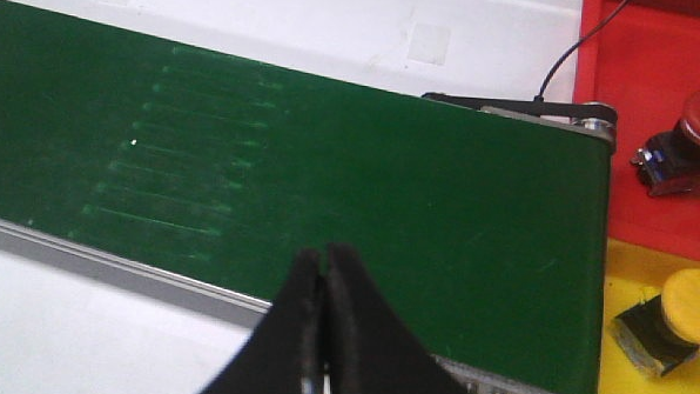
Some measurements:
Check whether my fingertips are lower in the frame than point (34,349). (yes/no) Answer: no
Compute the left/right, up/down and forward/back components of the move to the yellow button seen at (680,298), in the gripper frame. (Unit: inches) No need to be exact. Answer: 7 in right / 4 in down / 5 in forward
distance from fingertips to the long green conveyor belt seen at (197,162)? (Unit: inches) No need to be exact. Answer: 9 in
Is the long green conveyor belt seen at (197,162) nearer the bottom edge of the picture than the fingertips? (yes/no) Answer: no
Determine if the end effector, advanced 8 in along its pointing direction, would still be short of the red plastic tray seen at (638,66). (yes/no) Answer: yes
